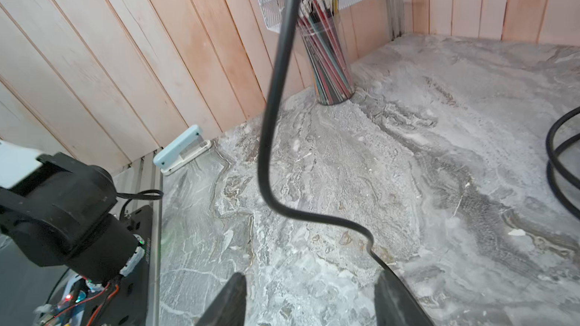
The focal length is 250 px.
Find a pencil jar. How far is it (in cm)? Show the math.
Location: (320, 32)
Edges: (310, 62), (346, 55)
Size in the image = √((346 − 310)² + (62 − 55)²) = 37 px
True size ≈ 6.9 cm
Distance from the camera = focal length × true size / size in the image = 250 × 6.9 / 37 = 46.6 cm
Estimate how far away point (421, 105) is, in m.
0.417
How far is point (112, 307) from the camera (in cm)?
28.0
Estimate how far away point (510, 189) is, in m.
0.256
